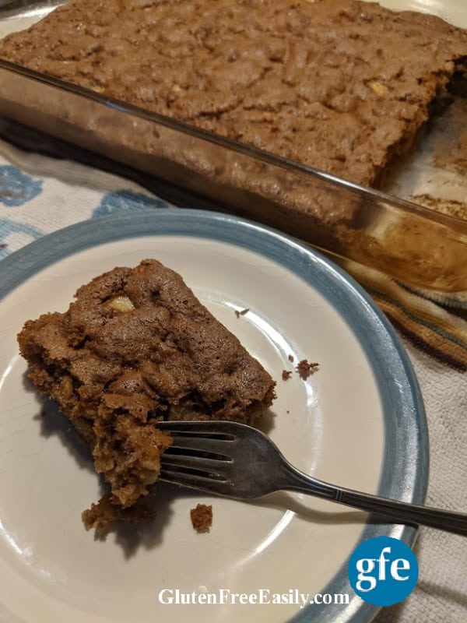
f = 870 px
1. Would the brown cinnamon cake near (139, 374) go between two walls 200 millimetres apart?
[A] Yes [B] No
A
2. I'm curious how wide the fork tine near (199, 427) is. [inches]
0.2 inches.
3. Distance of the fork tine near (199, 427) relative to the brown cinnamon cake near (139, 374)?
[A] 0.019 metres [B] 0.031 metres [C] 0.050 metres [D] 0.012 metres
B
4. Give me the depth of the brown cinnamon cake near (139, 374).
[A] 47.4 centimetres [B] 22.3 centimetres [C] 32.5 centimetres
C
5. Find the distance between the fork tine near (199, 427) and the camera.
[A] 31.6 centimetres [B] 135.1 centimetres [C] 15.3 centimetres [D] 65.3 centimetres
A
